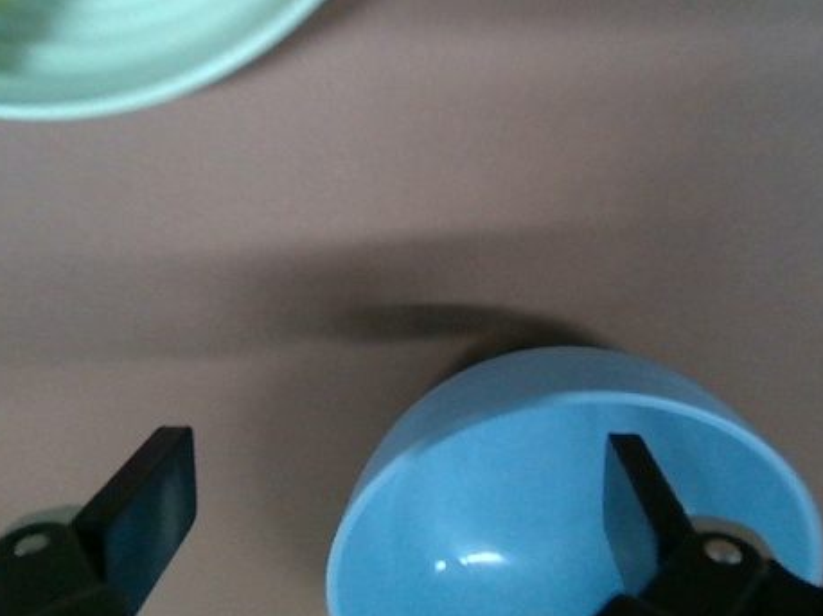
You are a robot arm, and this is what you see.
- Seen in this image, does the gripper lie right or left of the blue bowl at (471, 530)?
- Left
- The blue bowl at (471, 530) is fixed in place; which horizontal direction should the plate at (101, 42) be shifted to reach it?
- Right
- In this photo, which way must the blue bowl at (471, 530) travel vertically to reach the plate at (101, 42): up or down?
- Up
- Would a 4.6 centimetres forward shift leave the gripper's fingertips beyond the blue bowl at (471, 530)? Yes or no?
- No
